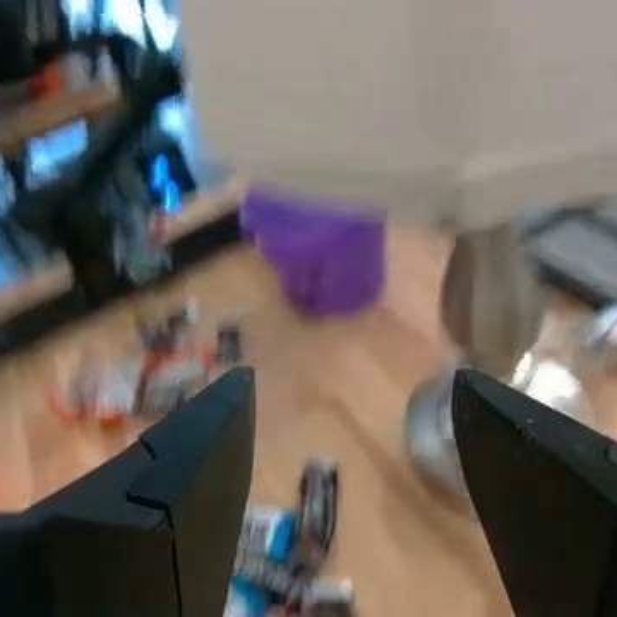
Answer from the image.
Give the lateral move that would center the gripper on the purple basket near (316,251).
left: 0.013 meters

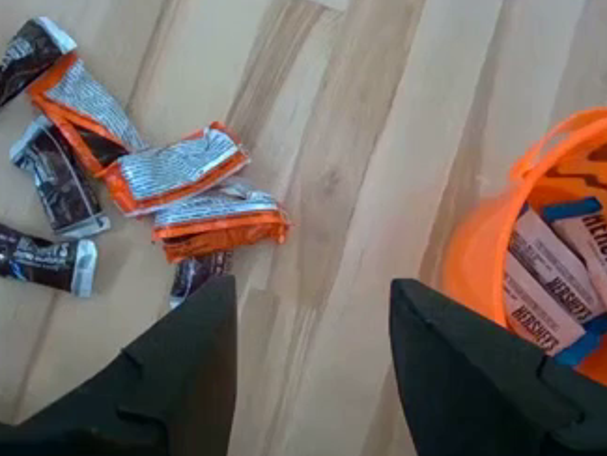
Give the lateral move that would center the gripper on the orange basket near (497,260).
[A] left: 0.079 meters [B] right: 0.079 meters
B

